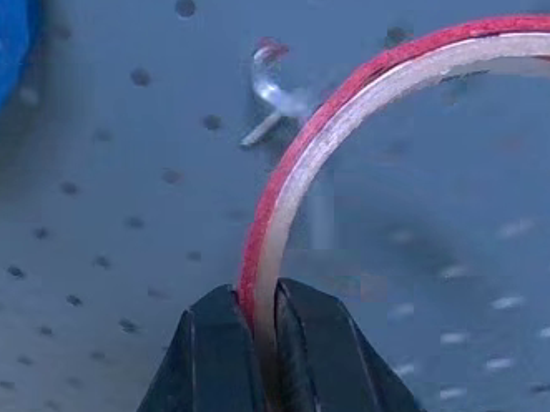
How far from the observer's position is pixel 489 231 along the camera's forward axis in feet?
0.666

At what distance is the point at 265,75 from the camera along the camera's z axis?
0.174 metres

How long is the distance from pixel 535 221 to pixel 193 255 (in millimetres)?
105

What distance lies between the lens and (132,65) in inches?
6.71

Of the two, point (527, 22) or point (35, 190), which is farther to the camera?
point (35, 190)

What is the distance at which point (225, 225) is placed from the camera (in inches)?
8.21

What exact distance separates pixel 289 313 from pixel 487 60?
4.3 cm

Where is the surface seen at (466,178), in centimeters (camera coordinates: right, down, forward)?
(5.2, -0.7, 19.1)

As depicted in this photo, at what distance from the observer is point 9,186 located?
0.197 metres

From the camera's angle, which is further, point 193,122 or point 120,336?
point 120,336

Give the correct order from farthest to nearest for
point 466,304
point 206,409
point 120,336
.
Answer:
point 120,336 → point 466,304 → point 206,409

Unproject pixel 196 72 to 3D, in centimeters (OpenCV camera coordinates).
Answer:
(-2.1, -3.5, 17.3)

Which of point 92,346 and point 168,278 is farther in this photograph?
point 92,346

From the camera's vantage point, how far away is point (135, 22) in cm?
16.4

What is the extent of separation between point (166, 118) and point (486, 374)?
0.151 metres

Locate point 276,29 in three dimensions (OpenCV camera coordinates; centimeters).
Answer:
(0.0, -4.4, 16.7)

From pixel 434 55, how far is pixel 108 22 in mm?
99

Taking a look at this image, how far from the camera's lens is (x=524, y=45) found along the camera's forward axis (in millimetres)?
92

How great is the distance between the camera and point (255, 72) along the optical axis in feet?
0.569

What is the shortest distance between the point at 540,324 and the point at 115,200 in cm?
14.7

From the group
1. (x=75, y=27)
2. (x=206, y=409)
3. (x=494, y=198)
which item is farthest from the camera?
(x=494, y=198)

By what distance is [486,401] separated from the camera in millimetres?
256
